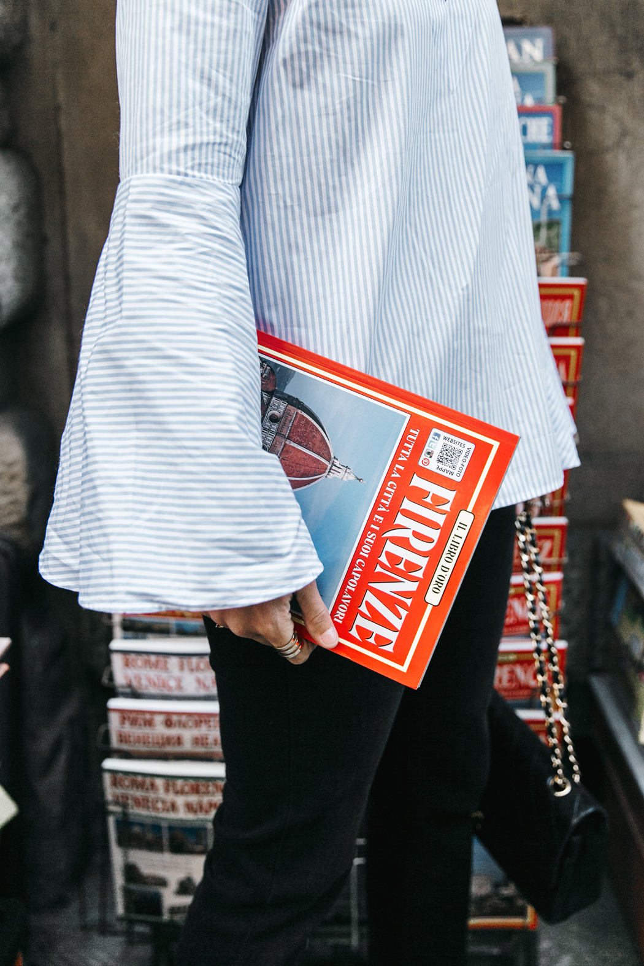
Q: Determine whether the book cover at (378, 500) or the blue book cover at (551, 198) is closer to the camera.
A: The book cover.
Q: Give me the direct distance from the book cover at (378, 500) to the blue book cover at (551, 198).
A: 0.597 m.
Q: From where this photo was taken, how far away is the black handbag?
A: 0.846 m.
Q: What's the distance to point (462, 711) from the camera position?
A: 0.788 m.
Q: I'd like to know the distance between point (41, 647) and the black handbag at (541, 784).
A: 0.594 m.
